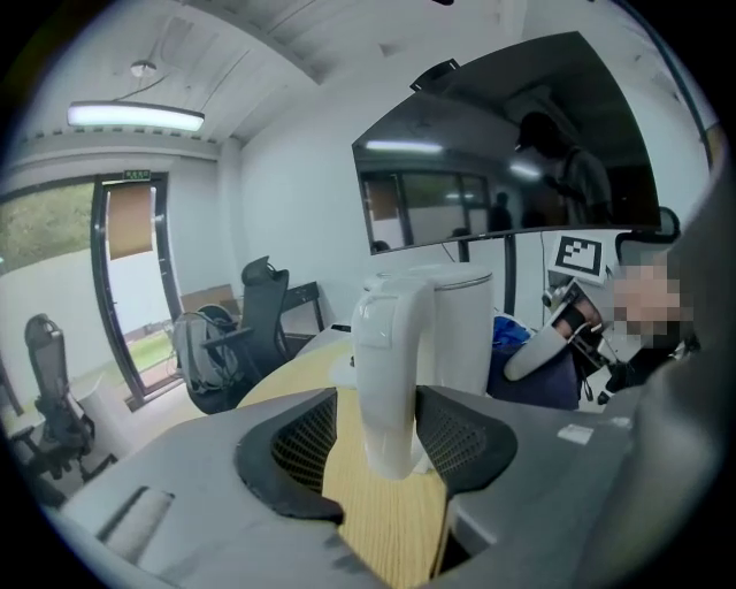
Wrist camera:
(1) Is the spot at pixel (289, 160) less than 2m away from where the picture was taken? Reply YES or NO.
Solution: YES
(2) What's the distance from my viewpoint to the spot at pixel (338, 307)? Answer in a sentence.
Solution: From where the picture was taken, the spot at pixel (338, 307) is about 1.43m away.
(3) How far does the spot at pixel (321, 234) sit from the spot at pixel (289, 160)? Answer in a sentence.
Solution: The estimated distance from the spot at pixel (321, 234) to the spot at pixel (289, 160) is 0.83m.
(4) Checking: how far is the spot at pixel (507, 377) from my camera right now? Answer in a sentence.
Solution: The camera sees the spot at pixel (507, 377) at a depth of 0.15m.
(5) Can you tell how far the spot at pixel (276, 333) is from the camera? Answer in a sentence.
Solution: Along the camera's viewing axis, the spot at pixel (276, 333) is 0.89m out.
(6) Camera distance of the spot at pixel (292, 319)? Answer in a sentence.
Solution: The spot at pixel (292, 319) sits 1.63m from the camera.
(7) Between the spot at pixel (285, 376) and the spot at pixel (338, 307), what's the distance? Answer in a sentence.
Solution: The actual distance between the spot at pixel (285, 376) and the spot at pixel (338, 307) is close to 1.04m.
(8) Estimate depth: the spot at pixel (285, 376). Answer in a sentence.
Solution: The scene depth at the spot at pixel (285, 376) is 0.40m.
